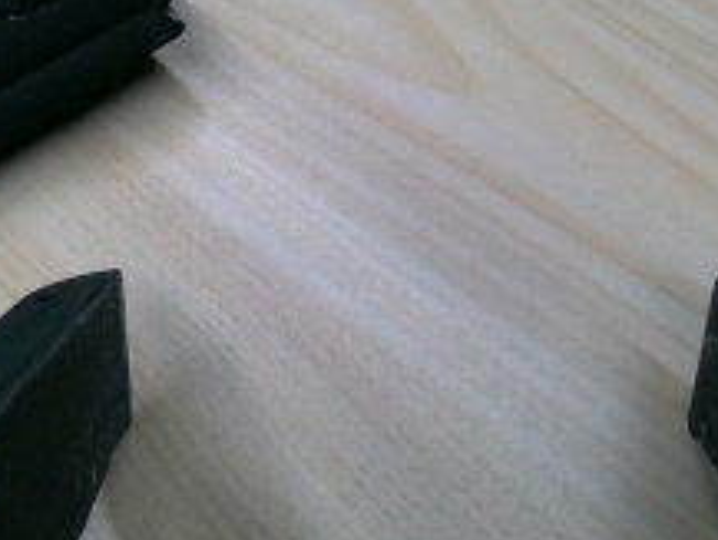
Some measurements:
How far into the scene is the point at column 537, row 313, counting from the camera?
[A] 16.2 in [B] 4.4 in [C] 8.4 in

B

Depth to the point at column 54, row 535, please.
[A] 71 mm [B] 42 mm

A

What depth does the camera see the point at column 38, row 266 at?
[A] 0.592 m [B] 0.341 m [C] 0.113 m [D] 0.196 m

C

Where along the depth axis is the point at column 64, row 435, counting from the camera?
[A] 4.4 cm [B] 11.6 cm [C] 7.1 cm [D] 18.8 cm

C

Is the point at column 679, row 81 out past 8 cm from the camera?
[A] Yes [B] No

A

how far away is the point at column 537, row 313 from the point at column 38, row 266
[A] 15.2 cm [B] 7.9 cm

B

